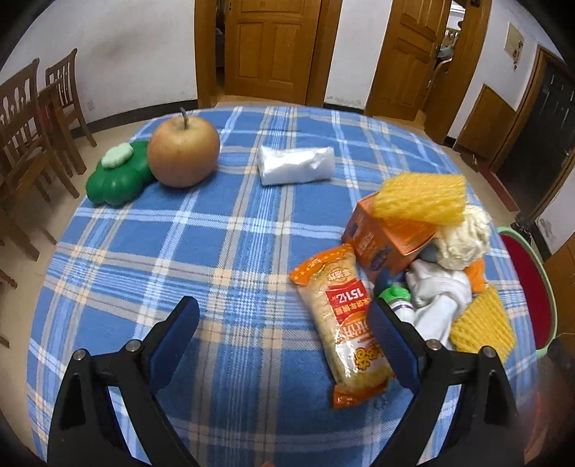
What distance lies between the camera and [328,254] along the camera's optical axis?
0.498 ft

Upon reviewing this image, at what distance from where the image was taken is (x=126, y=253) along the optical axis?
144 millimetres

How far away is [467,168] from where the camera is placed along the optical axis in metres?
1.531

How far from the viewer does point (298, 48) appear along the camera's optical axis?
4.173ft

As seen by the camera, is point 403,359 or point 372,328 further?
point 372,328

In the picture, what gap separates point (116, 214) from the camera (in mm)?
165

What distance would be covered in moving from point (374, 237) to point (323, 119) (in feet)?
0.798

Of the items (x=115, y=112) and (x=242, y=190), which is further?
(x=115, y=112)

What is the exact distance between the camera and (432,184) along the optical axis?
12.1 centimetres

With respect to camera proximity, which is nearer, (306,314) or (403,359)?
(403,359)

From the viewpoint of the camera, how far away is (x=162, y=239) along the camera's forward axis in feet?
0.511

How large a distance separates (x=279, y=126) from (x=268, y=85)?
1.782 m

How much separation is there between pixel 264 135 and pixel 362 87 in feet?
5.395

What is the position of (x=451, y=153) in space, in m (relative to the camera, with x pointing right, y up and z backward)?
(1.682, 0.850, -1.639)

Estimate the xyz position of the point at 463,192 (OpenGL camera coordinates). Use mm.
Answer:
(117, 30, -108)

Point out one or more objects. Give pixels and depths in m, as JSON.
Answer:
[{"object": "orange box", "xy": [385, 241], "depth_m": 0.127}, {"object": "white cloth", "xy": [442, 295], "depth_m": 0.106}, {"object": "white plastic roll", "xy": [295, 165], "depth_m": 0.191}, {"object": "blue plaid tablecloth", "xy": [223, 234], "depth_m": 0.165}, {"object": "orange snack packet", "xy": [341, 323], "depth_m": 0.112}, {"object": "green-capped bottle", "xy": [395, 293], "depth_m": 0.109}]

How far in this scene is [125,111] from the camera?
1309mm

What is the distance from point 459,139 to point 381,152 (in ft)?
7.835
